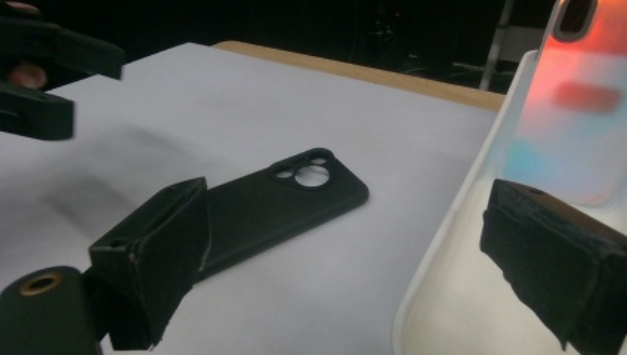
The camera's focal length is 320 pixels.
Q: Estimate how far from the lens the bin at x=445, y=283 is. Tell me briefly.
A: The camera is 7.7 in from the bin at x=445, y=283.
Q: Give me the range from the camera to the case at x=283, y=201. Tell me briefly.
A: The camera is 9.8 in from the case at x=283, y=201.
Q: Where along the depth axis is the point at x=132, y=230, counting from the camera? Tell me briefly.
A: Roughly 2.6 in from the viewpoint.
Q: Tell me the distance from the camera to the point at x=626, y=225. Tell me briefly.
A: Approximately 8.7 in.
